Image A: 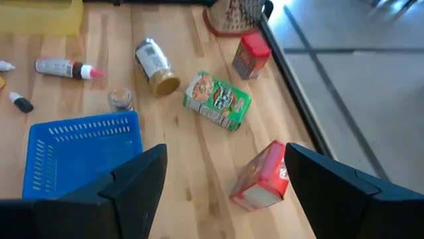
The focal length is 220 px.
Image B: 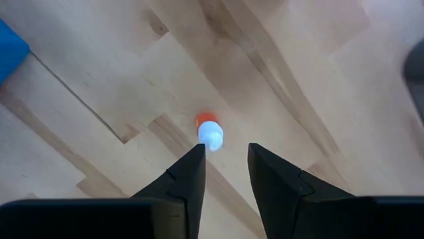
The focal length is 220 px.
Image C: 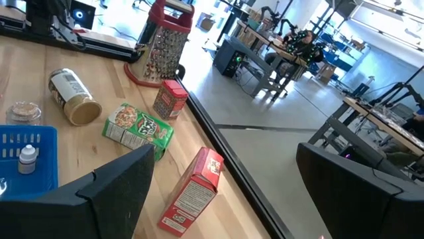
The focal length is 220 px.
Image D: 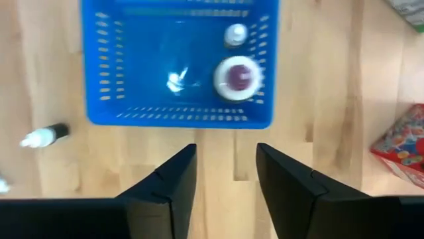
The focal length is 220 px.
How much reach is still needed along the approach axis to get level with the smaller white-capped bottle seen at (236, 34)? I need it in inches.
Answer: Approximately 3.7 inches.
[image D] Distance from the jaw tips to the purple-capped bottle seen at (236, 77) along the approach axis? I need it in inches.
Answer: Approximately 1.2 inches.
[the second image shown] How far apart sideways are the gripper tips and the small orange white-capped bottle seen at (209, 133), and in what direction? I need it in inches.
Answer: Left: 0.5 inches.
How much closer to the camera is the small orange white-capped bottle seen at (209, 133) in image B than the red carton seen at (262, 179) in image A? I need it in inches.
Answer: 4.7 inches.
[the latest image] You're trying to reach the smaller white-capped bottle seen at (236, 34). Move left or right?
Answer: Right.
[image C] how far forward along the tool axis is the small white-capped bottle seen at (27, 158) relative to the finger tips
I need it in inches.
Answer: Approximately 6.0 inches.
